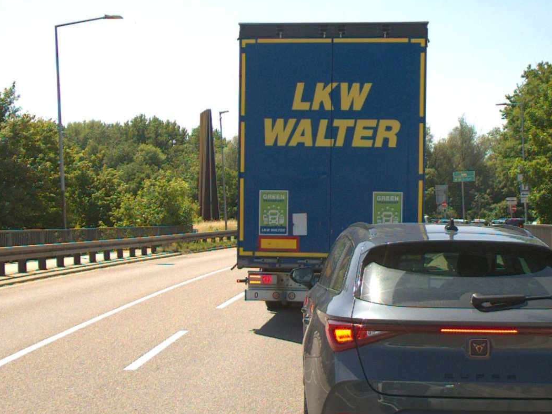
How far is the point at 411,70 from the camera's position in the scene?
11415 millimetres

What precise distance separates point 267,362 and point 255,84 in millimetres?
4130

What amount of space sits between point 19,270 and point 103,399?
677 inches

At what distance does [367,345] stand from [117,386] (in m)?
3.85

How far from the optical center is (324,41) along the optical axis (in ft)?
37.9

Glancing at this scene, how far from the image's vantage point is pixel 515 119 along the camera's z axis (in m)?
60.1

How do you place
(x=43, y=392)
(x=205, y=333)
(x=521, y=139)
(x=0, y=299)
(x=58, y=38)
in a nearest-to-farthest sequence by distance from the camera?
(x=43, y=392), (x=205, y=333), (x=0, y=299), (x=58, y=38), (x=521, y=139)

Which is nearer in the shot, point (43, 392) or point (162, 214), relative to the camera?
point (43, 392)

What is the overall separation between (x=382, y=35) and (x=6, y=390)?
6.69 meters

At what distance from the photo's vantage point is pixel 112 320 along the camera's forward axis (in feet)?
41.8

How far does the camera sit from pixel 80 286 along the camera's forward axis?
61.4 ft

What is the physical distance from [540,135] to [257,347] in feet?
148

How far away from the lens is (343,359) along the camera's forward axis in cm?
442

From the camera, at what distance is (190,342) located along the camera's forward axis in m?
10.3

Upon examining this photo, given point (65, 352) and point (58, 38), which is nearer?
point (65, 352)

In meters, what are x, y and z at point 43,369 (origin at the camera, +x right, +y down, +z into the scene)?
(-2.32, 1.54, 8.51)

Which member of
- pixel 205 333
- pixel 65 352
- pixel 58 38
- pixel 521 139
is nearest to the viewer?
pixel 65 352

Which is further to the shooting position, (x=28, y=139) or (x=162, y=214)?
(x=162, y=214)

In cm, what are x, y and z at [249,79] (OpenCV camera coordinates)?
(-36, -166, 1167)

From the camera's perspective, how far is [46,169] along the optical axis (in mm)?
33073

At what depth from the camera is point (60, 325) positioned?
11847 mm

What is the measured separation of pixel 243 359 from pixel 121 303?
256 inches

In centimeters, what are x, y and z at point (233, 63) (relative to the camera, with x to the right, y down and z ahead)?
(-58, -188, 1174)
